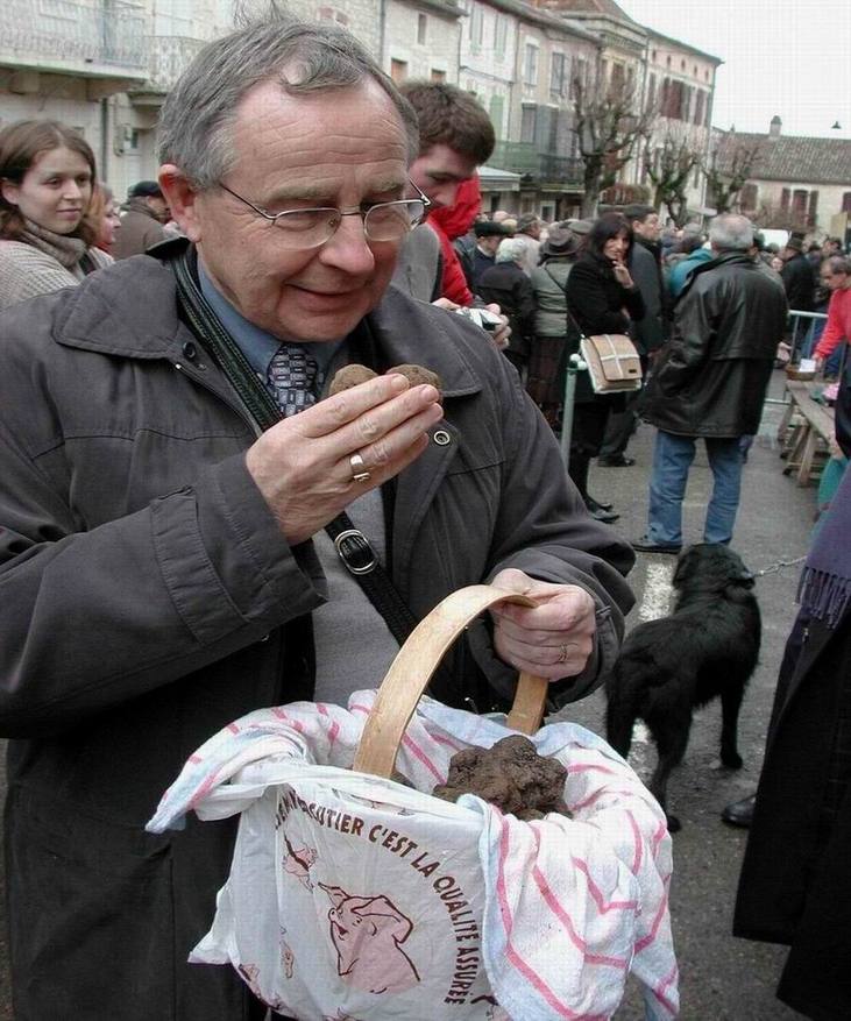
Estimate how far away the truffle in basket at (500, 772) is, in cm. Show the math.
Edges: (449, 761), (565, 790)
Real size ≈ 13.6 cm
Size in pixels = √((565 − 449)² + (790 − 761)²) = 120 px
Focal length ≈ 1080 px
Distance from the camera = focal length × real size ÷ size in pixels = 1080 × 13.6 ÷ 120 = 122.4 cm
